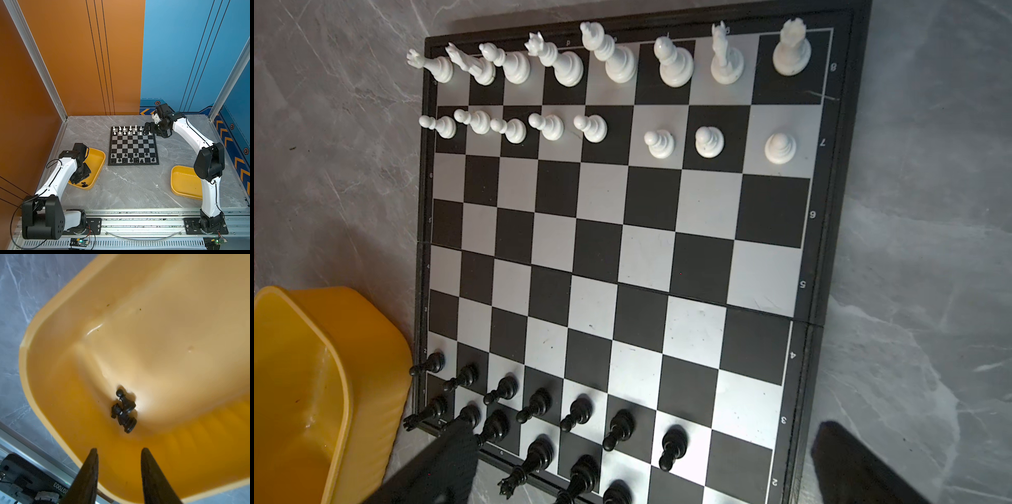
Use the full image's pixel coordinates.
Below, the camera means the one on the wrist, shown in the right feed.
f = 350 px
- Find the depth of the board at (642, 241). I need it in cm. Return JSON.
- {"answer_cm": 22.2}
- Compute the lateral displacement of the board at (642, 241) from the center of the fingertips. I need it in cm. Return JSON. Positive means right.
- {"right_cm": 0.2}
